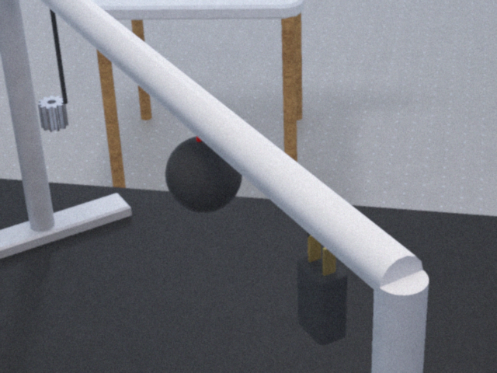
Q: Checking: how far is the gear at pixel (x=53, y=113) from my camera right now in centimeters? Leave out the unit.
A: 78.0
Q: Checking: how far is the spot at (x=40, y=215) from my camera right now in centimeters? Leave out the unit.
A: 93.9
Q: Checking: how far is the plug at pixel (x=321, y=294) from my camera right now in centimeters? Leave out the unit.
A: 49.5
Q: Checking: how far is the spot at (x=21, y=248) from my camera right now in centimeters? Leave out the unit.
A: 93.8
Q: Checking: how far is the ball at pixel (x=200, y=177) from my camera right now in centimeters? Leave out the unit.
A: 57.1
